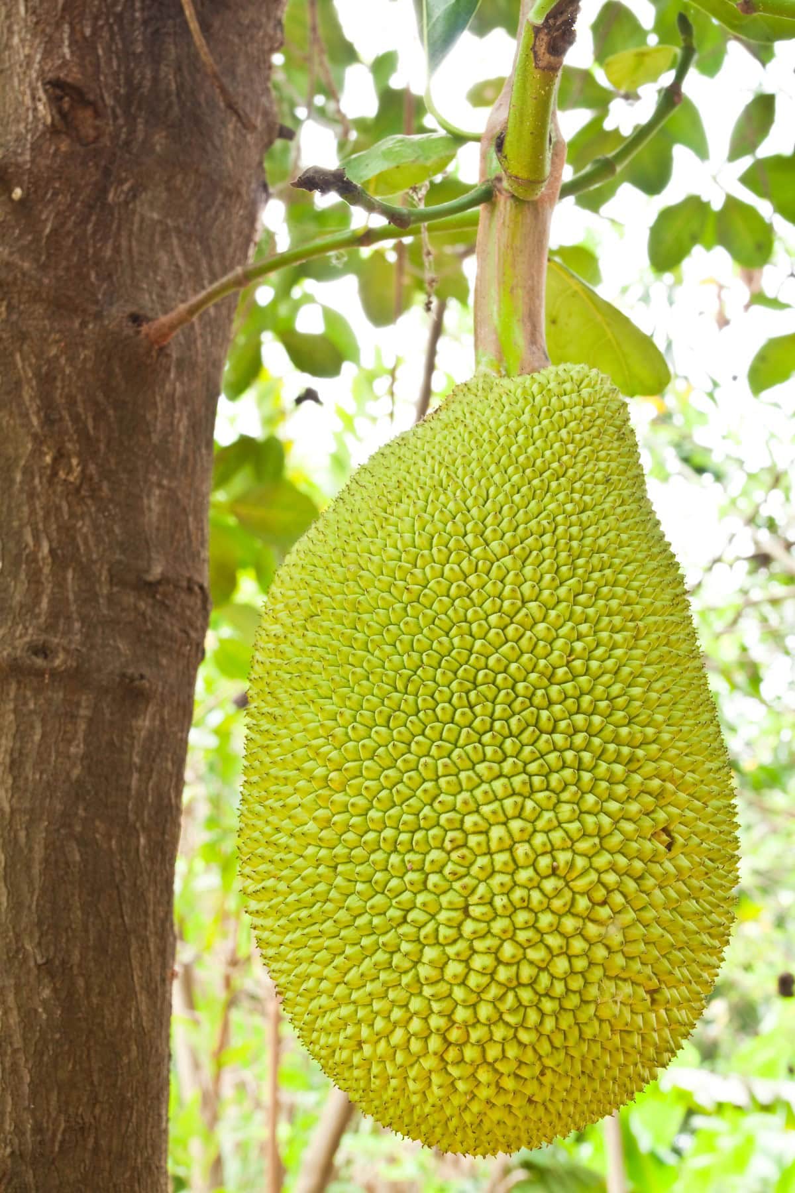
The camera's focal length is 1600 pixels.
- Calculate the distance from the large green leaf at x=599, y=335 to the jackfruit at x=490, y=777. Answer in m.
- 0.413 m.
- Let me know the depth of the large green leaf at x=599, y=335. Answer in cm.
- 103.3 cm.
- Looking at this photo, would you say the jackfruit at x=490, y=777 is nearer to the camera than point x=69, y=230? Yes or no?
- Yes.
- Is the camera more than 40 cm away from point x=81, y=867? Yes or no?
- Yes.
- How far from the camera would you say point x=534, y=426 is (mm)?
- 806 mm.
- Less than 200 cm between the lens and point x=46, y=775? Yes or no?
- Yes.
